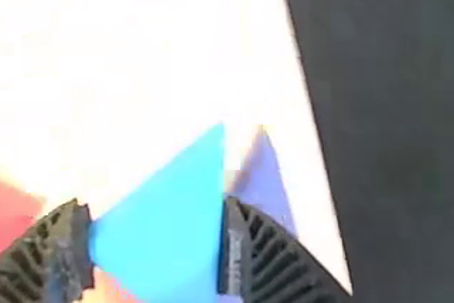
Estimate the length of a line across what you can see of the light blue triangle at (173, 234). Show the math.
True size ≈ 2.5 cm
Edges: (93, 229), (220, 238)
Size in the image = √((220 - 93)² + (238 - 229)²) = 127 px
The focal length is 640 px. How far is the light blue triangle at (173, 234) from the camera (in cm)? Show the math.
Depth = focal length × true size / size in the image = 640 × 2.5 / 127 = 12.6 cm
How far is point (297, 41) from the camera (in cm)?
15.5
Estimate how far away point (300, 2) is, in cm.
15.1
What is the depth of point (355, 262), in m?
0.182
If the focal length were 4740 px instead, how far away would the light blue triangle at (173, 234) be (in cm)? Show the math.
Depth = focal length × true size / size in the image = 4740 × 2.5 / 127 = 93.3 cm
